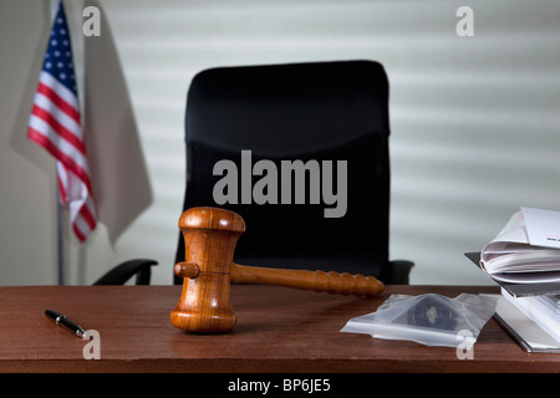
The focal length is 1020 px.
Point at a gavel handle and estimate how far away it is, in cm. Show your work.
Pixel: (308, 280)
Edges: (230, 273), (383, 287)
Size in pixels = sqrt((383 - 230)^2 + (287 - 273)^2) = 154 px
Actual size ≈ 20.2 cm
Distance from the camera = focal length * actual size / size in pixels = 1020 * 20.2 / 154 = 133.8 cm
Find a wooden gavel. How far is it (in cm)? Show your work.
Pixel: (223, 273)
Edges: (176, 268), (382, 287)
Size in pixels = sqrt((382 - 176)^2 + (287 - 268)^2) = 207 px
Actual size ≈ 24.9 cm
Distance from the camera = focal length * actual size / size in pixels = 1020 * 24.9 / 207 = 122.7 cm
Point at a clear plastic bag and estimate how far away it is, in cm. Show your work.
Pixel: (427, 319)
Edges: (341, 330), (493, 314)
Size in pixels = sqrt((493 - 341)^2 + (330 - 314)^2) = 153 px
Actual size ≈ 18.7 cm
Distance from the camera = focal length * actual size / size in pixels = 1020 * 18.7 / 153 = 124.7 cm
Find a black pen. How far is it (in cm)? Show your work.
Pixel: (65, 322)
Edges: (46, 310), (85, 333)
Size in pixels = sqrt((85 - 46)^2 + (333 - 310)^2) = 45 px
Actual size ≈ 5.6 cm
Distance from the camera = focal length * actual size / size in pixels = 1020 * 5.6 / 45 = 126.9 cm
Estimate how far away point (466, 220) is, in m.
2.955
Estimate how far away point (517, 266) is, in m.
1.232
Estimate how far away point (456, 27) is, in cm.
292.1
